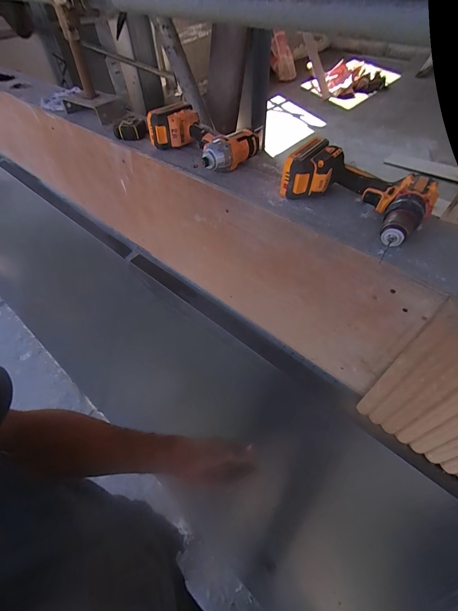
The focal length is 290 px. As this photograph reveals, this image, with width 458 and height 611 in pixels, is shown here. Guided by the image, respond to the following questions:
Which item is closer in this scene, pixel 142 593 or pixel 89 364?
pixel 142 593

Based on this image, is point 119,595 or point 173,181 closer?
point 119,595

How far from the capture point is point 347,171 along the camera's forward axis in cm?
51.6

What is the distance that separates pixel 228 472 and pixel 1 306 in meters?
2.308

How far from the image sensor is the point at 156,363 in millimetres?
2112

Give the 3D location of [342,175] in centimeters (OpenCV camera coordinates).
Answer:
(20.8, -23.6, 52.3)

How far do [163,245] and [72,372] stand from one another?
1536 mm

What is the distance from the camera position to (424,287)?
41.2 cm

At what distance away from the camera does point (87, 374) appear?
2040 millimetres

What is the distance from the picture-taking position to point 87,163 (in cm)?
107.7

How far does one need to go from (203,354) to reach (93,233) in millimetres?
1121

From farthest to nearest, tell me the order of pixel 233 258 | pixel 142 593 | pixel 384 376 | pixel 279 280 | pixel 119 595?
pixel 233 258 → pixel 279 280 → pixel 384 376 → pixel 142 593 → pixel 119 595

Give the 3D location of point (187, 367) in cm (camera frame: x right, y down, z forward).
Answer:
(-30.4, 46.0, 211.4)

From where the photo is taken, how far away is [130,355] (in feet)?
6.906

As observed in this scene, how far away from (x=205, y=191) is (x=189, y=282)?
0.405 meters

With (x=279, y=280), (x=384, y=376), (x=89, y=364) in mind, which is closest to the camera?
(x=384, y=376)

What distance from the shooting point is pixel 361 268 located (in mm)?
463

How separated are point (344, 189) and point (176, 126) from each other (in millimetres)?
419

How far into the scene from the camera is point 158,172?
0.668m

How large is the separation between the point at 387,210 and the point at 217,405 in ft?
6.232

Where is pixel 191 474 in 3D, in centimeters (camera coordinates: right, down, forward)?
(-6.1, 27.0, 45.9)

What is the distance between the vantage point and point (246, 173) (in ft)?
2.076

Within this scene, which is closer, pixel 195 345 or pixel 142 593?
pixel 142 593
